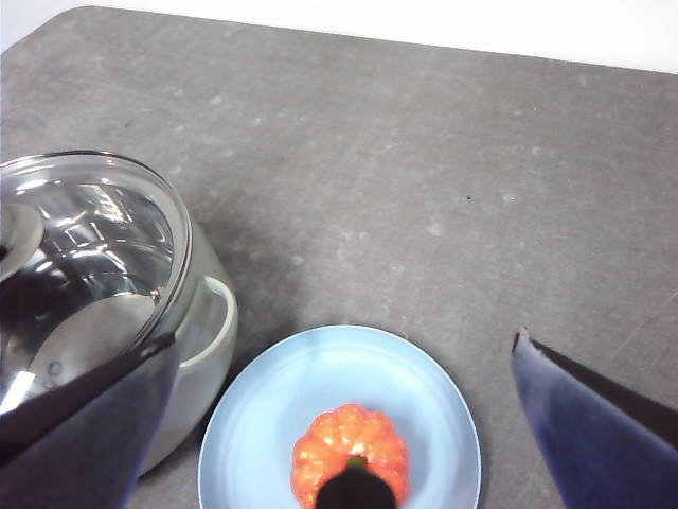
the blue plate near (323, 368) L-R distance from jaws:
Left 1.9 centimetres
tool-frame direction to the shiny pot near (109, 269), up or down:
Down
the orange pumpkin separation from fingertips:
20.3 centimetres
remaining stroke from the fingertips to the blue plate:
22.2 centimetres
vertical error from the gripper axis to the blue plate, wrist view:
Down 16.2 centimetres
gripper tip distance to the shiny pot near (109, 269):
36.3 centimetres
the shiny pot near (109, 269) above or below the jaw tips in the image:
Above
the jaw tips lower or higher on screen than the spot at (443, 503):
Higher
